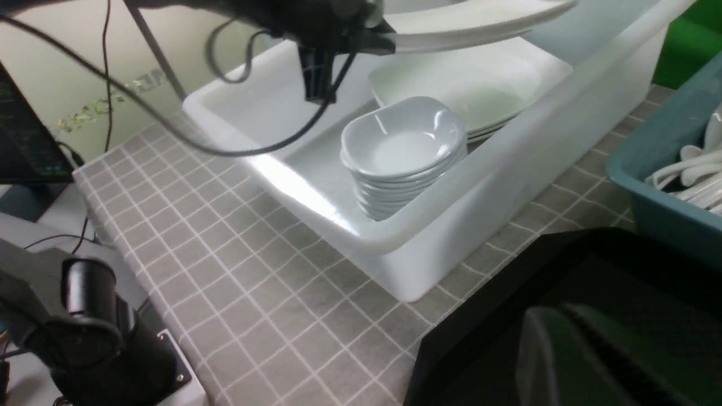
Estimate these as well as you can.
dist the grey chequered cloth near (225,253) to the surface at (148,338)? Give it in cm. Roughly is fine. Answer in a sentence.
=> The distance from the grey chequered cloth near (225,253) to the surface at (148,338) is 17 cm.
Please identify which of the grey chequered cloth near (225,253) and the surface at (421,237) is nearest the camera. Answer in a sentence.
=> Between the grey chequered cloth near (225,253) and the surface at (421,237), the one closer to the camera is the surface at (421,237).
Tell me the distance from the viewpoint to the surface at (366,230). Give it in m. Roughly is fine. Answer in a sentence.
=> The surface at (366,230) is at a depth of 0.42 m.
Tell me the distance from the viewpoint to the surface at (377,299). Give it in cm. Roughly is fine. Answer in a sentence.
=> The range from the camera to the surface at (377,299) is 54 cm.
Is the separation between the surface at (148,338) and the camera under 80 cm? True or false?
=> true
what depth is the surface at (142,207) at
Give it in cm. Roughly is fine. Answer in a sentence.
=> From the viewpoint of this photo, the surface at (142,207) is 76 cm away.
